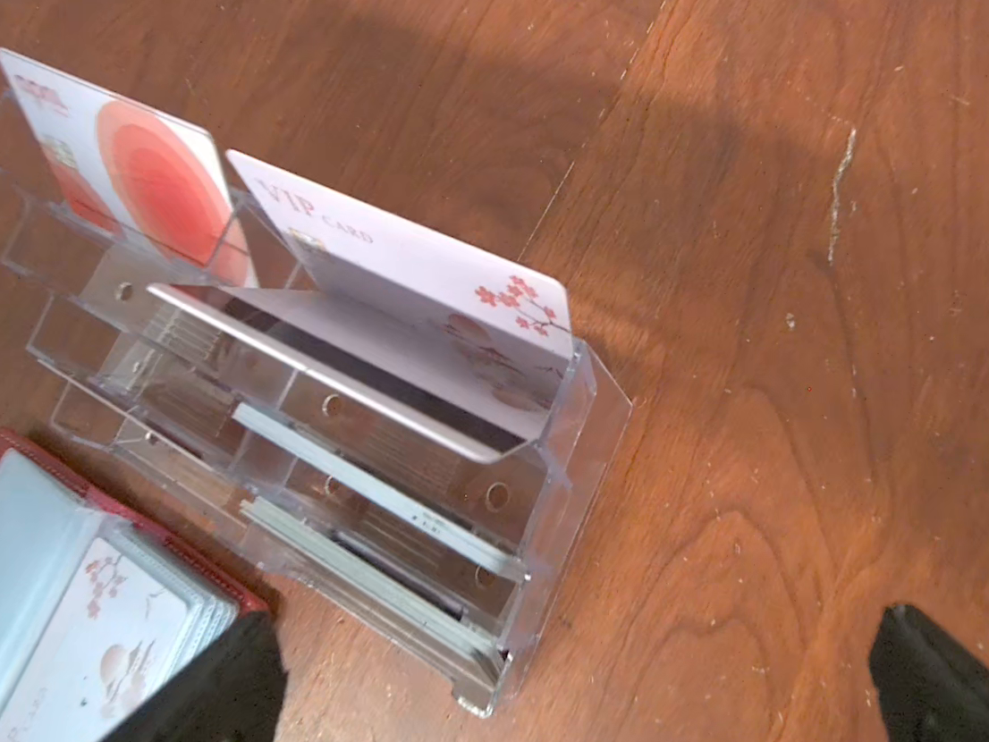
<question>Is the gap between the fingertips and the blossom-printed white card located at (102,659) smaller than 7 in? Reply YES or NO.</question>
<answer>NO</answer>
